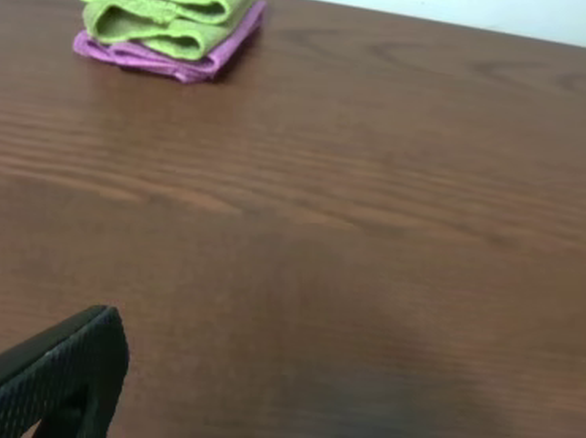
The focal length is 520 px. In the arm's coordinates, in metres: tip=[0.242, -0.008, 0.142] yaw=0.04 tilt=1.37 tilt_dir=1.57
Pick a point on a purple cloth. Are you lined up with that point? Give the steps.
Purple cloth: at (133, 56)
Where the gripper would land if lowered vertically: below the picture
Offset right in the picture ≈ -0.156 m
Offset up in the picture ≈ 0.314 m
Picture right, in the arm's axes = (cos(yaw), sin(yaw)) = (cos(0.04), sin(0.04)) = (0.999, 0.040)
Picture up, in the arm's axes = (-sin(yaw), cos(yaw)) = (-0.040, 0.999)
Move = offset right · picture right + offset up · picture up = -0.156 · (0.999, 0.040) + 0.314 · (-0.040, 0.999) = (-0.168, 0.307) m
Goal = tip + move = (0.242, -0.008) + (-0.168, 0.307) = (0.074, 0.299) m
Length of the move = √((-0.168)² + 0.307²) = 0.350 m
Lined up (within 0.02 m)? 0.350 ≥ 0.02, so no
